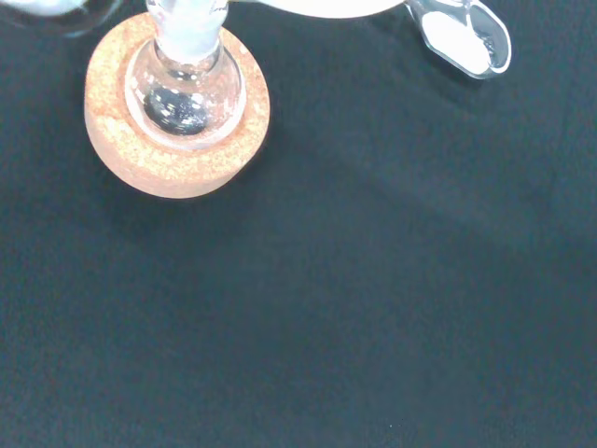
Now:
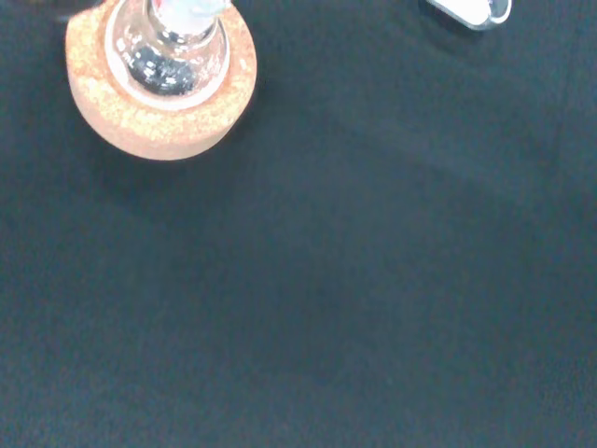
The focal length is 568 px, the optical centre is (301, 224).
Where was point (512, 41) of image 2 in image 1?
[511, 91]
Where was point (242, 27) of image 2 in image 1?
[257, 72]
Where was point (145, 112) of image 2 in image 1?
[161, 152]
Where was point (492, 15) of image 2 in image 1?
[493, 65]
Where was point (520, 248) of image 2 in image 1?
[518, 293]
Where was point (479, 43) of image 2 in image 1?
[480, 91]
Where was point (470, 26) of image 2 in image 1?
[471, 75]
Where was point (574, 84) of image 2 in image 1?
[568, 134]
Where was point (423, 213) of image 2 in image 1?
[425, 256]
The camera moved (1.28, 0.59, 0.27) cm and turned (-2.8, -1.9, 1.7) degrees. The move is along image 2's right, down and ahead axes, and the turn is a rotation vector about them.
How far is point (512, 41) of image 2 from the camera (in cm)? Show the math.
In image 1: (511, 91)
Lens distortion: small
With the camera's turn undone = (511, 91) rotated by (2.8, 1.9, -1.7) degrees = (531, 53)
Shift in x = 531 - 512 = 19 px
Pixels from centre = 531 - 301 = 230 px
Depth = (focal length × move right - pixels from centre × move ahead) / shift = (568 × 1.28 - 230 × 0.27) / 19 = (727.04 - 62.1) / 19 = 664.94 / 19 = 35.0 cm
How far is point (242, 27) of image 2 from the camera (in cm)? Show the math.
In image 1: (257, 72)
Lens distortion: small
With the camera's turn undone = (257, 72) rotated by (2.8, 1.9, -1.7) degrees = (270, 43)
Shift in x = 270 - 242 = 28 px
Pixels from centre = 270 - 301 = -31 px
Depth = (focal length × move right - pixels from centre × move ahead) / shift = (568 × 1.28 - (-31) × 0.27) / 28 = (727.04 - (-8.37)) / 28 = 735.41 / 28 = 26.3 cm
